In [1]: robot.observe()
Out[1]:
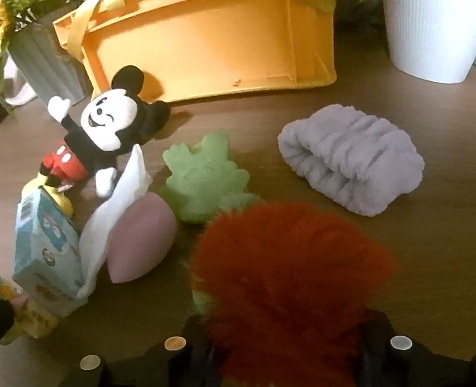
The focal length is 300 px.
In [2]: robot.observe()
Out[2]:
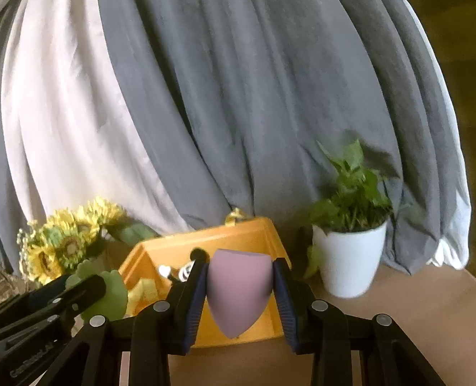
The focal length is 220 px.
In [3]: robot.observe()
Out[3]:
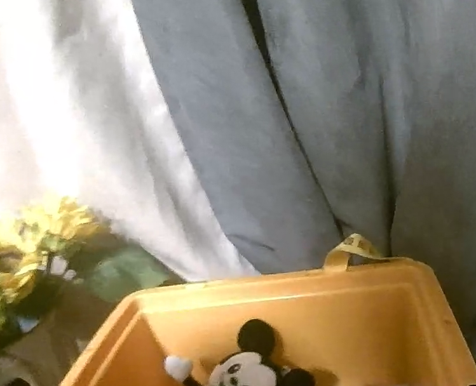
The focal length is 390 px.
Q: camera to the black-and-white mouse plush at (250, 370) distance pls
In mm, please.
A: approx. 292mm
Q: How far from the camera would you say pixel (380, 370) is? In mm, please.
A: approx. 326mm
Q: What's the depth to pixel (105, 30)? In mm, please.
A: approx. 407mm
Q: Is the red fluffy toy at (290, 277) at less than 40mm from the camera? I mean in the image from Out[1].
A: no
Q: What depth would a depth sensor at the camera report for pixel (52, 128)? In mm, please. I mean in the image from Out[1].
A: approx. 378mm
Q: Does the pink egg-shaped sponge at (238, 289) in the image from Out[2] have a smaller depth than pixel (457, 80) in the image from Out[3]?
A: yes
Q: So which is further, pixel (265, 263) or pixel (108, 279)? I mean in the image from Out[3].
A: pixel (265, 263)
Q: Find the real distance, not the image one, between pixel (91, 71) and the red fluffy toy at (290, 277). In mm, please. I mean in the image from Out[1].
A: approx. 314mm
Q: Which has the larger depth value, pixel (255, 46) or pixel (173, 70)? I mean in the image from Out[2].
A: pixel (173, 70)
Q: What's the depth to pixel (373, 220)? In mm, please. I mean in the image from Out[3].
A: approx. 361mm
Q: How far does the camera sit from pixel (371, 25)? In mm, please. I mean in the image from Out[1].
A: approx. 378mm
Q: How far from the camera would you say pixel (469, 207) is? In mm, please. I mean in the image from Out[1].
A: approx. 150mm
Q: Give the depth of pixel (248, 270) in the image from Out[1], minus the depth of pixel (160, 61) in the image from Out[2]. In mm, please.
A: -280mm
